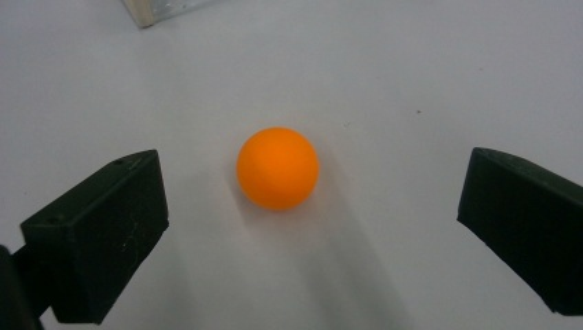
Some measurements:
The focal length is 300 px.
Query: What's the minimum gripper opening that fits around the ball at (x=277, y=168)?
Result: about 39 mm
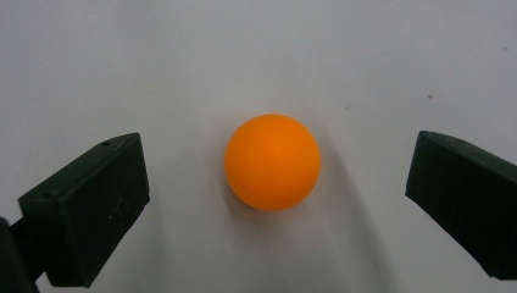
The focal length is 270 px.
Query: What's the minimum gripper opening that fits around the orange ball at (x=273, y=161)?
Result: about 39 mm
